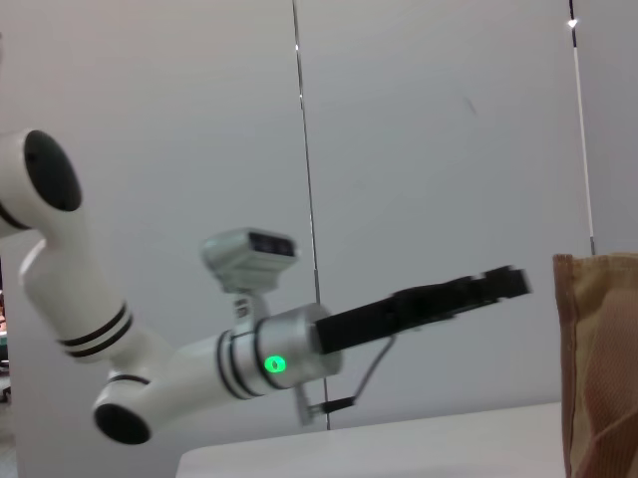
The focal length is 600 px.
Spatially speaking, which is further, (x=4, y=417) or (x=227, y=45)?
(x=4, y=417)

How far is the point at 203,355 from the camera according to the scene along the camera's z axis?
47.9 cm

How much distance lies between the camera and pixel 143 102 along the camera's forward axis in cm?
81.4

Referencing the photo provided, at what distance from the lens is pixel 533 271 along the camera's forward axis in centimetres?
85.0

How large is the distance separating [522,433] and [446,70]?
49.6cm

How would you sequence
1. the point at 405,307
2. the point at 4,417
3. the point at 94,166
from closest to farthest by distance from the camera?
the point at 405,307, the point at 94,166, the point at 4,417

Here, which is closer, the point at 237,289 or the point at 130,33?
the point at 237,289

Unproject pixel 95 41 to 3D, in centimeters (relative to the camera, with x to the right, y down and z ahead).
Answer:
(-30.7, -26.5, 81.0)

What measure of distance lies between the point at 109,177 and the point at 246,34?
0.875 ft

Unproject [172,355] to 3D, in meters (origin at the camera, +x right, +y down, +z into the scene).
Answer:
(-0.124, 0.093, 0.492)

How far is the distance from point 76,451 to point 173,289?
252 mm

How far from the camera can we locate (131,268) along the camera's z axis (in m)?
0.804

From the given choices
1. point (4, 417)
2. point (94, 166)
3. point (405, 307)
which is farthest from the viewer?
point (4, 417)

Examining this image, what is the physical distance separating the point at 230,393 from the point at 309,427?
38.9 centimetres

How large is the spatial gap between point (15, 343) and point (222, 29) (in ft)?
1.636

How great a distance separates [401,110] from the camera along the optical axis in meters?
0.838

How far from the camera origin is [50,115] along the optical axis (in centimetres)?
79.7

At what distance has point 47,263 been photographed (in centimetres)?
43.3

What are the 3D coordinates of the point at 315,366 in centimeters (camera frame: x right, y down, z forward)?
(-0.8, 9.6, 45.7)

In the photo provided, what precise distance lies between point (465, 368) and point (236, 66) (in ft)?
1.714

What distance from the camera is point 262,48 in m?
0.823

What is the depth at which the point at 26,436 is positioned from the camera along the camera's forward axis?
795 mm
